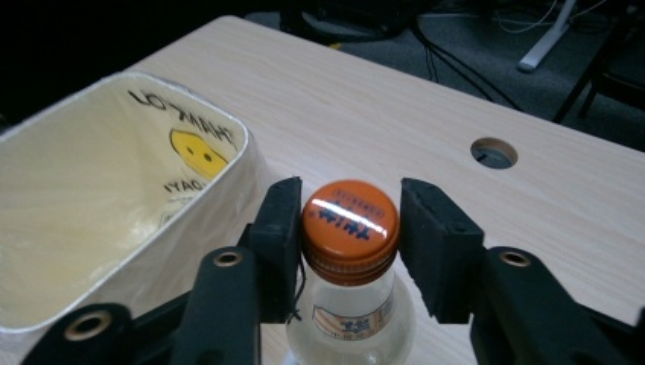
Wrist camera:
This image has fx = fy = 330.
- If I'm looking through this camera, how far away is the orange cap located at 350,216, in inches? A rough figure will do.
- Somewhere near 4 in.
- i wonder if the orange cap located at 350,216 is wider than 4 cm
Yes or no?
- no
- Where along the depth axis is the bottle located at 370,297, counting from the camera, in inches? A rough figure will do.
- About 4 in.
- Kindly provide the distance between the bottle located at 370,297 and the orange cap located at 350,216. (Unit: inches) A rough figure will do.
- Around 1 in, point to point.
